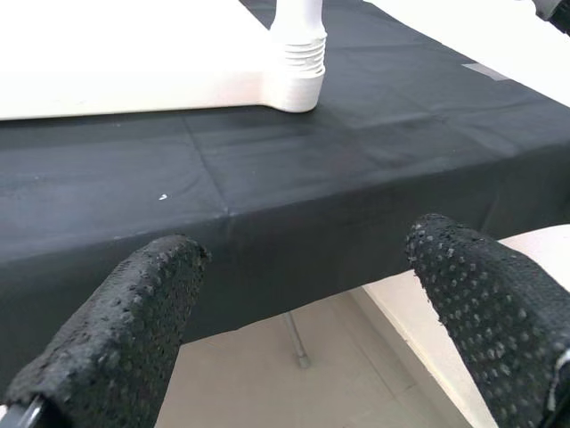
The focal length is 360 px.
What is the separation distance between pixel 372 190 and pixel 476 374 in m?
0.223

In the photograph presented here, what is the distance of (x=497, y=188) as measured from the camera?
35.2 cm

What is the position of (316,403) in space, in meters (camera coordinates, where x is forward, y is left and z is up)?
(0.804, -0.064, -0.426)

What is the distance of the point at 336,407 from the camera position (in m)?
0.804

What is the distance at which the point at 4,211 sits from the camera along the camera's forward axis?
222 millimetres

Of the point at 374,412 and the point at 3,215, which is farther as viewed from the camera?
the point at 374,412

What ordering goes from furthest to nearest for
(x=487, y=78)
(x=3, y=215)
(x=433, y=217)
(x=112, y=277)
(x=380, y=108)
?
(x=487, y=78) → (x=380, y=108) → (x=3, y=215) → (x=433, y=217) → (x=112, y=277)

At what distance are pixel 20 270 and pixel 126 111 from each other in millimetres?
162

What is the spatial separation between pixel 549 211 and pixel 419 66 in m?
0.239

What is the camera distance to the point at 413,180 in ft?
0.989

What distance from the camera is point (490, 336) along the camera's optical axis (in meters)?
0.068

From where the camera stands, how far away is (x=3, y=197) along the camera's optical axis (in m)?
0.230

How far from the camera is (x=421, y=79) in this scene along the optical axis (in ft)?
1.462

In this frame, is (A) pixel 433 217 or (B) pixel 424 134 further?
(B) pixel 424 134

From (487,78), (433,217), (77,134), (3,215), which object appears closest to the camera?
(433,217)

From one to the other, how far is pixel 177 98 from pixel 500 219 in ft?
1.137

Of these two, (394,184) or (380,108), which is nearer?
(394,184)

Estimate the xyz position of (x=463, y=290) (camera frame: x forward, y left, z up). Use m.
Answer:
(0.076, -0.037, -0.016)

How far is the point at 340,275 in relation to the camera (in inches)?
12.58

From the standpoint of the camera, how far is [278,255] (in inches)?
10.82

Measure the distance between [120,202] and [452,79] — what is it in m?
0.417

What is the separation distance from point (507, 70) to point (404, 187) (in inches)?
13.90

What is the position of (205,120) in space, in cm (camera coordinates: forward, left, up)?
(32.0, 7.3, 8.1)
